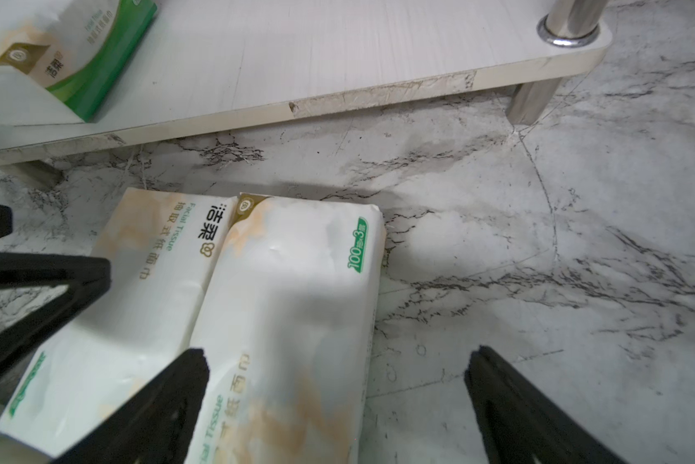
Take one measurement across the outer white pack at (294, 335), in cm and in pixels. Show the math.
True size: about 8.9 cm
Edge pixels: (195, 323), (371, 346)
Size in pixels = sqrt((371 - 195)^2 + (346 - 323)^2) = 177 px
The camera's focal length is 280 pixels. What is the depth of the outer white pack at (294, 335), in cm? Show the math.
Depth = focal length * true size / size in pixels = 280 * 8.9 / 177 = 14.1 cm
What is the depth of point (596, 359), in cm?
15.0
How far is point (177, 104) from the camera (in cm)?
20.9
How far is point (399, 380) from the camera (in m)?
0.163
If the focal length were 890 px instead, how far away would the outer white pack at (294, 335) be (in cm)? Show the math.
Depth = focal length * true size / size in pixels = 890 * 8.9 / 177 = 44.8 cm
